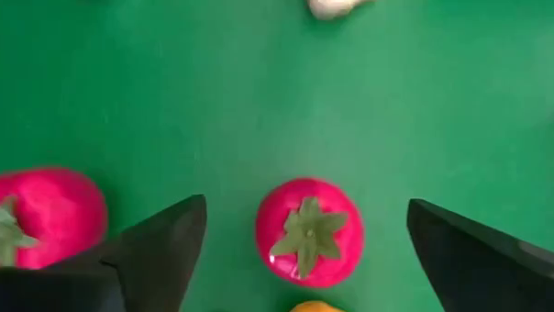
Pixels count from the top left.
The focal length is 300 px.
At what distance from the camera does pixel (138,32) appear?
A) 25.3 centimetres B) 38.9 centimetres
A
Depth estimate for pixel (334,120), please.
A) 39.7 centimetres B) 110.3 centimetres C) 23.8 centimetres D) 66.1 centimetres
C
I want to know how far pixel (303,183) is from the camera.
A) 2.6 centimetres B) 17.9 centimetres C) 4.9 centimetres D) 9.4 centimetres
B
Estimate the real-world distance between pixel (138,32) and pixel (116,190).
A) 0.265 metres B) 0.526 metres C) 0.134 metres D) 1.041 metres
C
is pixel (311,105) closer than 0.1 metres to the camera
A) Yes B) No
B
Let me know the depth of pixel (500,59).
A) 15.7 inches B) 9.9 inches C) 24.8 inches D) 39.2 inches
B
